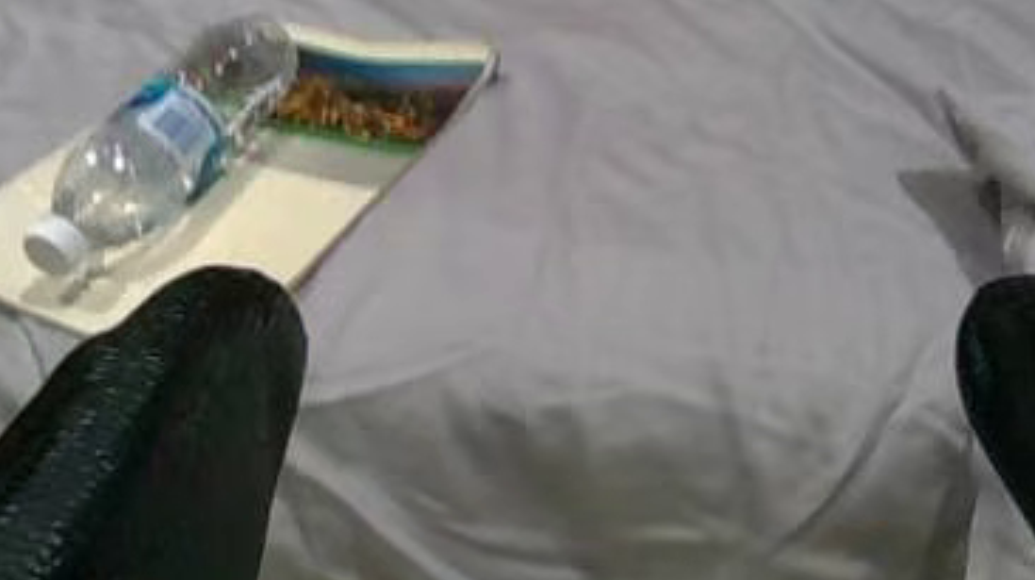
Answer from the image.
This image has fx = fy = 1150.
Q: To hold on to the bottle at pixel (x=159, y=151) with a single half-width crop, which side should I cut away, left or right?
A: Right.
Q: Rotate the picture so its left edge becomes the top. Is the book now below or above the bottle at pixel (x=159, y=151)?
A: Below.
